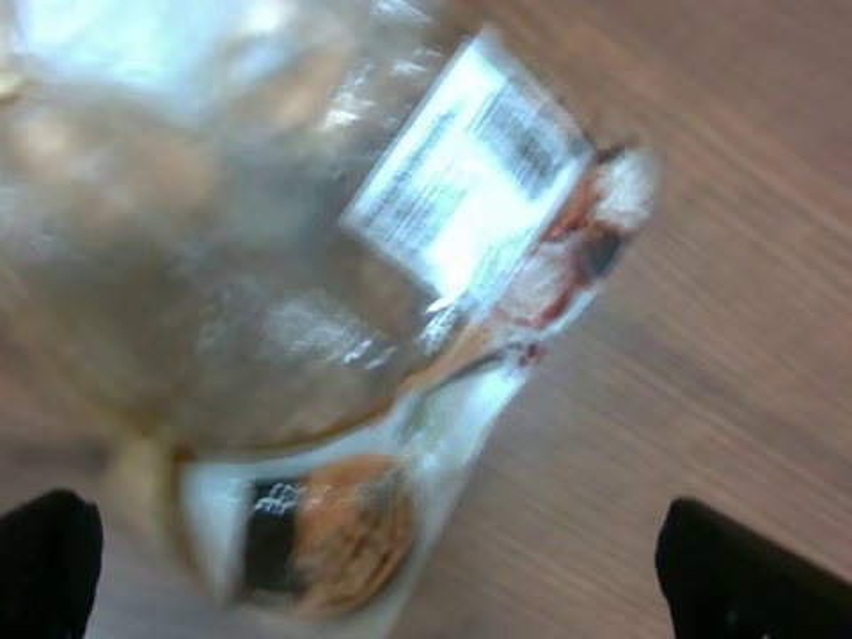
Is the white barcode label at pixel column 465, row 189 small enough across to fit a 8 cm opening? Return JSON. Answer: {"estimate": true}
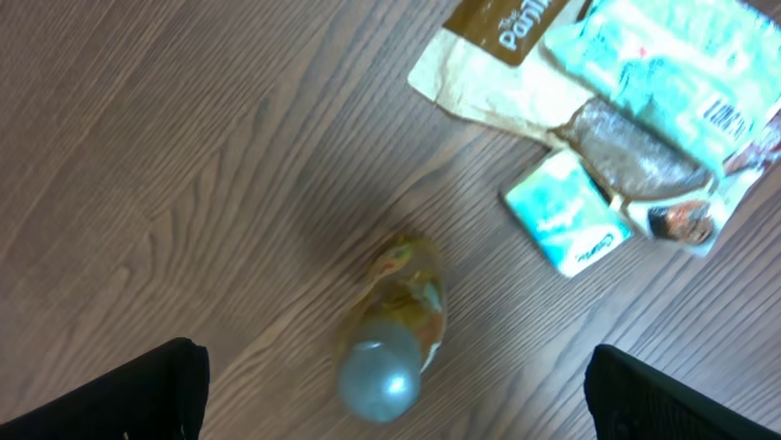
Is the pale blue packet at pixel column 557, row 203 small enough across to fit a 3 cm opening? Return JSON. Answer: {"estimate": false}
